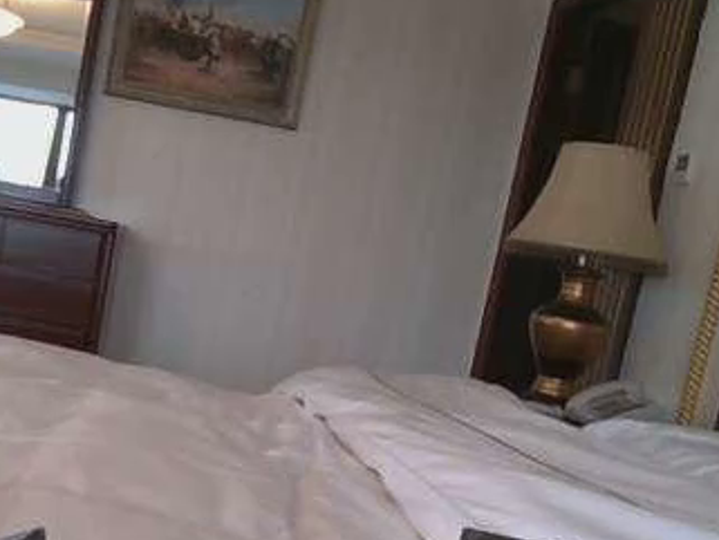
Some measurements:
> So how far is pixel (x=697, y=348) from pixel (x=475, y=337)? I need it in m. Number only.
1.54
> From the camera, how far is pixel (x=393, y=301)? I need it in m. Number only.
3.78
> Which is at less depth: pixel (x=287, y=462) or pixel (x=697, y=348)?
pixel (x=287, y=462)
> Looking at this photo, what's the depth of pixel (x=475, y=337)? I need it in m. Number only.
3.85
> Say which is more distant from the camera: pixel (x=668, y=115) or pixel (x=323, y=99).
pixel (x=323, y=99)
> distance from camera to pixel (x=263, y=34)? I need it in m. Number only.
3.61
